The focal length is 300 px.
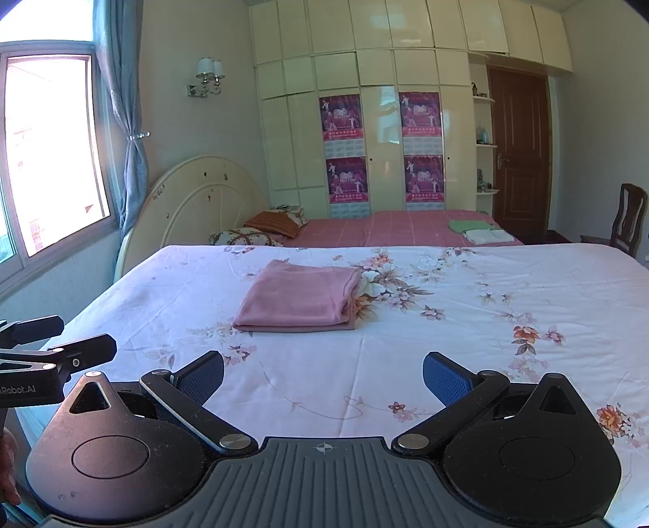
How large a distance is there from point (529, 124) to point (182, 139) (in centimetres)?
337.4

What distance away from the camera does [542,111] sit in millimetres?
2334

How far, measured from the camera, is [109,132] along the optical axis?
1.000 m

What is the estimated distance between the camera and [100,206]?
3.667 ft

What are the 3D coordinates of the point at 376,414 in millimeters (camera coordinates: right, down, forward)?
(70, 180, 378)

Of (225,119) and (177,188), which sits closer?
(177,188)

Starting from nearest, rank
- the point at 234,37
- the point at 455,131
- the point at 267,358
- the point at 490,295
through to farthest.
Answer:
the point at 267,358
the point at 490,295
the point at 234,37
the point at 455,131

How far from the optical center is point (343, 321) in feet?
1.835

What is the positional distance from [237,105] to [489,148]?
2.533m

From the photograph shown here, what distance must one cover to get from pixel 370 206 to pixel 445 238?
1.290m

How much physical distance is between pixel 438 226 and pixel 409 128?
1.159m

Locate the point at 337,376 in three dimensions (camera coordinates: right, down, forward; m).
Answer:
(0.020, 0.149, 0.456)

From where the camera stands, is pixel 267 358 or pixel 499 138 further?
pixel 499 138

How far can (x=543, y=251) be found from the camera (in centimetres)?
75.5

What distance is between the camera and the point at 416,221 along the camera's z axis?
2.004m

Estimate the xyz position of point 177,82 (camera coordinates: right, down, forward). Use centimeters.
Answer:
(-89.6, -120.5, 138.9)

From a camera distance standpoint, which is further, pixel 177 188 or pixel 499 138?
pixel 499 138

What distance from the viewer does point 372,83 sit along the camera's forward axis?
7.479 feet

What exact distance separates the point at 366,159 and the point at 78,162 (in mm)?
2326

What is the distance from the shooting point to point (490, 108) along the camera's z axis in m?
2.464

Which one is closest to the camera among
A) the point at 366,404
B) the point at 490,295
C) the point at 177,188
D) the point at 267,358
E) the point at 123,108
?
the point at 366,404

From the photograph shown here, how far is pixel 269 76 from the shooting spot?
2350 mm

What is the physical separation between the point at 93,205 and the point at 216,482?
1535 millimetres
